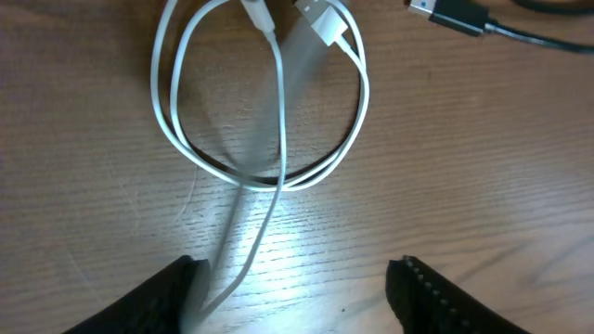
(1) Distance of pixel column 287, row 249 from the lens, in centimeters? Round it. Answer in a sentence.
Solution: The distance between the lens and pixel column 287, row 249 is 19 centimeters.
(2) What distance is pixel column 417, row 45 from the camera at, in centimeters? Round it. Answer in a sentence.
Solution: In this image, the depth of pixel column 417, row 45 is roughly 17 centimeters.
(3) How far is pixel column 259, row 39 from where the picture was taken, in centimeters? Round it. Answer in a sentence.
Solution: Pixel column 259, row 39 lies at roughly 15 centimeters from the camera.
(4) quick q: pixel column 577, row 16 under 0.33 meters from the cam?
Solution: Yes
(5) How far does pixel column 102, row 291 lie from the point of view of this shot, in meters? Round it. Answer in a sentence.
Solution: Measured from the camera, pixel column 102, row 291 is 0.17 meters away.
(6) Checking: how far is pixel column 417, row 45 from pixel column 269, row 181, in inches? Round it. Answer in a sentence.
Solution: Between pixel column 417, row 45 and pixel column 269, row 181, the distance is 4 inches.
